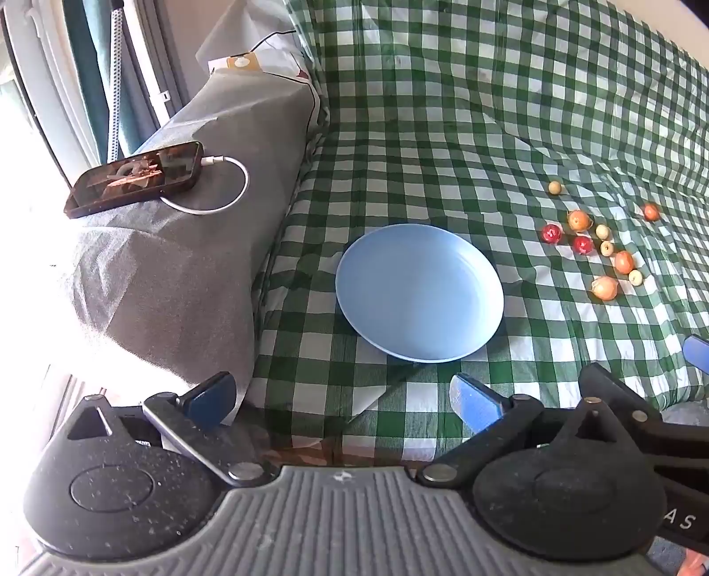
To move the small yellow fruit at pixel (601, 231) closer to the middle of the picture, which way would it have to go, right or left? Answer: Left
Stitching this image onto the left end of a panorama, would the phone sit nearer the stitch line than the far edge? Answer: No
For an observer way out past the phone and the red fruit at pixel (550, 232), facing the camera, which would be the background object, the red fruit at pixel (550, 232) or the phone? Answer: The phone
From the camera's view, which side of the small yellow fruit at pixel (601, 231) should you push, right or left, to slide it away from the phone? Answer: Left
